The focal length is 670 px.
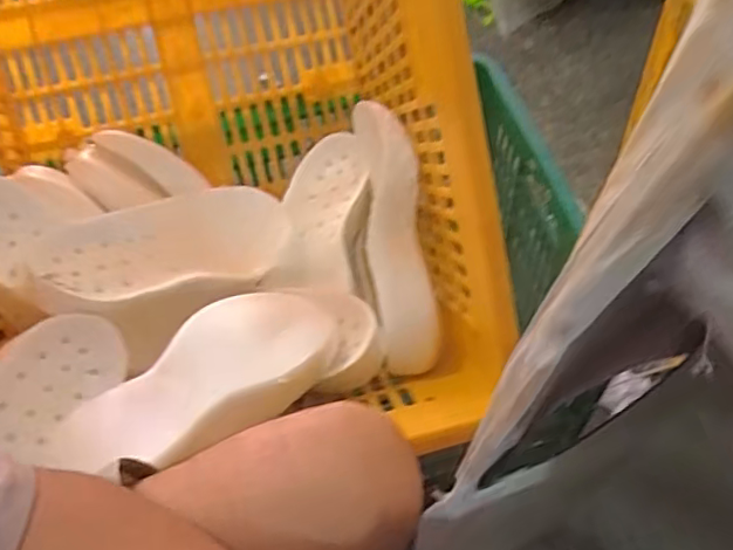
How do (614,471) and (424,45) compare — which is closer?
(614,471)

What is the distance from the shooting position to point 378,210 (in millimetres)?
640

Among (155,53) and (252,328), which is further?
(155,53)

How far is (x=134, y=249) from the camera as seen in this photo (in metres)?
0.636

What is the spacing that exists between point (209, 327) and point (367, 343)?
0.147 m

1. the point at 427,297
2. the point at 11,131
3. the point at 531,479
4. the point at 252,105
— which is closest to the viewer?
the point at 531,479

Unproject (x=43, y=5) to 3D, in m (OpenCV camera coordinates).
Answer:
(-0.373, -0.312, 0.775)

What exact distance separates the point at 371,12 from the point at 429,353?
394 mm

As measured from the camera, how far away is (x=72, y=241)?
0.606 m

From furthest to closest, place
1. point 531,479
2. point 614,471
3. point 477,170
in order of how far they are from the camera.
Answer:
point 477,170 > point 614,471 > point 531,479

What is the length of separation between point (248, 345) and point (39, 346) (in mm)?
170

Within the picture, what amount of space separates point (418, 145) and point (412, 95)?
0.161ft

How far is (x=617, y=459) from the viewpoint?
1.480 ft

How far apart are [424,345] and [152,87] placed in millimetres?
489

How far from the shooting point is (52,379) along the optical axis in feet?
1.855

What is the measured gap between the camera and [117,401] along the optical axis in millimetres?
528

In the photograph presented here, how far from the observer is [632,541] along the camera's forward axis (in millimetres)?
525

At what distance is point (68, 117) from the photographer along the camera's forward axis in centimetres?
83.2

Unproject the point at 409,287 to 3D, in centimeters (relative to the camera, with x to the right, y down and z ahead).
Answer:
(4.0, 1.1, 62.2)

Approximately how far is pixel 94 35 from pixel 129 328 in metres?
0.389

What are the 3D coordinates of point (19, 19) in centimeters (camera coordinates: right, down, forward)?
(-40.1, -29.6, 77.5)

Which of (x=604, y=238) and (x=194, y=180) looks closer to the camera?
(x=604, y=238)

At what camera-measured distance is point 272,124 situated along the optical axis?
91.4cm
